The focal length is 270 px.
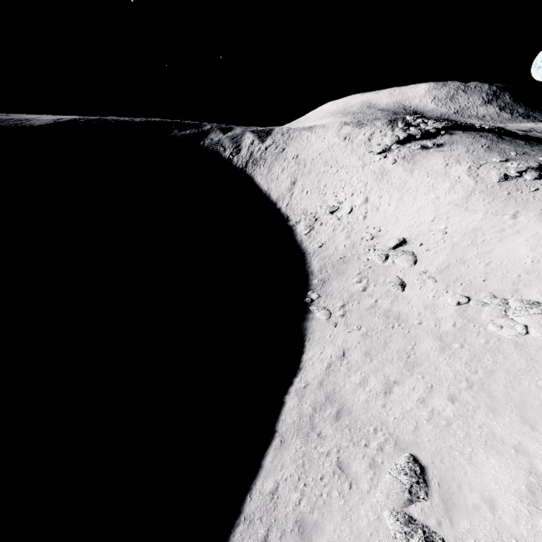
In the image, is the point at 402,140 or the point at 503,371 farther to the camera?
the point at 402,140

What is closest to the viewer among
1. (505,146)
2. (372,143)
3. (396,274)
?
(396,274)

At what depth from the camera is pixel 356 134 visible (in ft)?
119

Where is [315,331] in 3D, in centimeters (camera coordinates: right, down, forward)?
(275, 374, 1673)

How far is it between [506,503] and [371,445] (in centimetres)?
358

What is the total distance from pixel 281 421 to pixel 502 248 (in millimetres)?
18077

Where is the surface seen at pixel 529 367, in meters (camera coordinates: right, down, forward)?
(10.10, 3.78, 10.58)

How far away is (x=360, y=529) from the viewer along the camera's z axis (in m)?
7.26

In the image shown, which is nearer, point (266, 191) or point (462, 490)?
point (462, 490)

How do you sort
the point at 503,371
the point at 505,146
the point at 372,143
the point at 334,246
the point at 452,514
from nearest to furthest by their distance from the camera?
the point at 452,514 → the point at 503,371 → the point at 334,246 → the point at 505,146 → the point at 372,143

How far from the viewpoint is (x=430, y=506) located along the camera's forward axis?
24.5 ft

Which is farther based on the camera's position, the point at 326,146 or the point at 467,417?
the point at 326,146

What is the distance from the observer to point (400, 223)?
2452 centimetres

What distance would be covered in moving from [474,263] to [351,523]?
16.9 m

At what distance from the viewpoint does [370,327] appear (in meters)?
15.9

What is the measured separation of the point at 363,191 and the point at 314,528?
28508 mm

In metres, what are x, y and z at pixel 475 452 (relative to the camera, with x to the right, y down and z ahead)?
(6.40, 5.68, 8.48)

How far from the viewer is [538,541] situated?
6.35 meters

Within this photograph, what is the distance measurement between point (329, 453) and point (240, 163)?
37866mm

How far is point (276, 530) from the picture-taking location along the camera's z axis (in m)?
7.56

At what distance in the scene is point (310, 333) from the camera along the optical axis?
54.6 ft

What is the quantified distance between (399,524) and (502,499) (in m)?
2.89

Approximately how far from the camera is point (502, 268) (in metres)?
16.5
